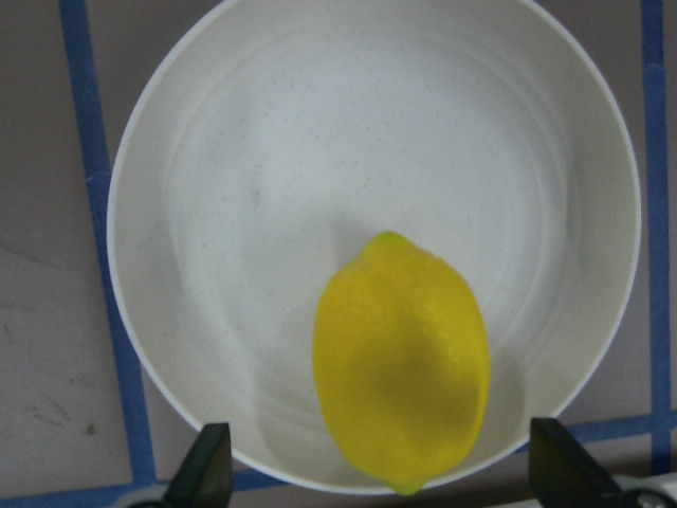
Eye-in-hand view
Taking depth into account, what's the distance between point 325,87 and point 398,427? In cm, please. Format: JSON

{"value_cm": 13}

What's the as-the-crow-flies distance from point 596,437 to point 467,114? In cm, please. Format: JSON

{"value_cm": 16}

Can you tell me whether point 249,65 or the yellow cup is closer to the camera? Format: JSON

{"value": null}

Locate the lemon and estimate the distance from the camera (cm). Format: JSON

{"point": [402, 359], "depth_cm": 16}

